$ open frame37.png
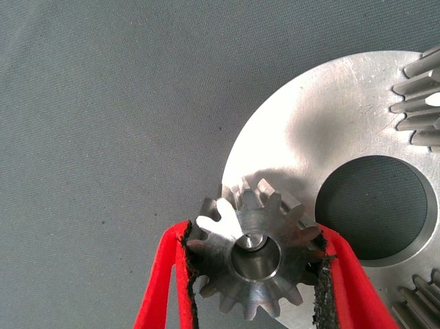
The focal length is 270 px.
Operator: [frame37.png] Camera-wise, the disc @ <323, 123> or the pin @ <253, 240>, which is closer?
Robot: The pin.
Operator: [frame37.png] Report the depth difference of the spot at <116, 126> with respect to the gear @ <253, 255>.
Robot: 1.8 inches.
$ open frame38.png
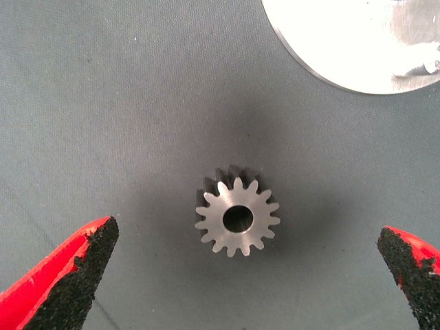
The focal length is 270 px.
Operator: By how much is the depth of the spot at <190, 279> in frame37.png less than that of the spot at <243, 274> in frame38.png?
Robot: 3.4 inches.
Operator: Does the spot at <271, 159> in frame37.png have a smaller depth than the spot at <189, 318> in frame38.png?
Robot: Yes.
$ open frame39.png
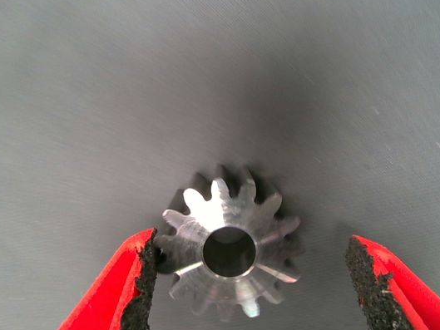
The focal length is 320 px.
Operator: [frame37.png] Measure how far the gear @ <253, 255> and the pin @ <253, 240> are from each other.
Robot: 0.2 inches.
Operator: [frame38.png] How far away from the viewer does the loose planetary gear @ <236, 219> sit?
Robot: 5.4 inches.
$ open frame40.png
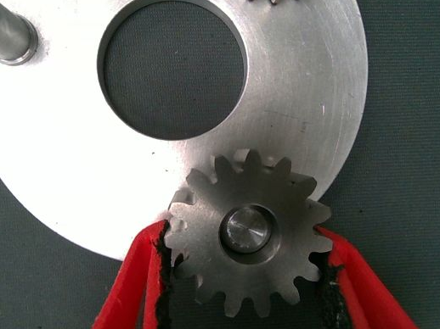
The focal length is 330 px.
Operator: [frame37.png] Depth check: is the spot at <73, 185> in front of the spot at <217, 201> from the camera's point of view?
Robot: No.
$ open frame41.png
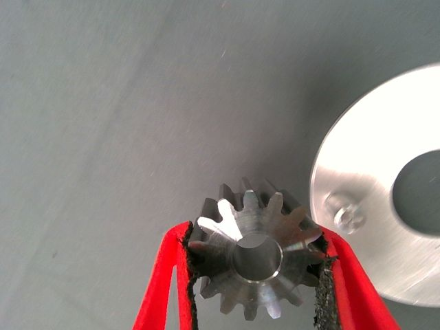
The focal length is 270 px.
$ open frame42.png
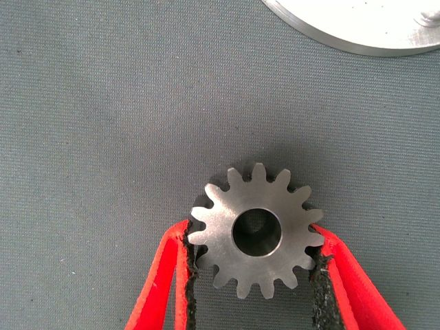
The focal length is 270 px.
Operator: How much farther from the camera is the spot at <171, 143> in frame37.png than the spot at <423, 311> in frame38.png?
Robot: 2.2 inches.
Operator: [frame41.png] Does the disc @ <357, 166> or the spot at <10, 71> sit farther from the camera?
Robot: The spot at <10, 71>.
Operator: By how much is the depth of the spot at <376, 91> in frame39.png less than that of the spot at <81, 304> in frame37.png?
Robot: 1.7 inches.
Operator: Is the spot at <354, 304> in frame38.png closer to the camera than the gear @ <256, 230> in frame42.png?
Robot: No.
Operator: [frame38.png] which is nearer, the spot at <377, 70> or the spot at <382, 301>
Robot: The spot at <377, 70>.
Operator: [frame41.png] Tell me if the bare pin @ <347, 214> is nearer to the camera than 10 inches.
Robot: Yes.
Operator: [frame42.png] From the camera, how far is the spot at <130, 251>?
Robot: 3.9 inches.
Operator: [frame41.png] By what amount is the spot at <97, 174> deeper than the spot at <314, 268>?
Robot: 3.8 inches.
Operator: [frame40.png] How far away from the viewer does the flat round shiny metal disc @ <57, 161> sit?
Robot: 4.1 inches.
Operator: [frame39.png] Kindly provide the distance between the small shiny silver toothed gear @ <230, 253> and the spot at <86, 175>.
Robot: 2.1 inches.
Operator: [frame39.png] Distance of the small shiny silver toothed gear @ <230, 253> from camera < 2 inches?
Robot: No.
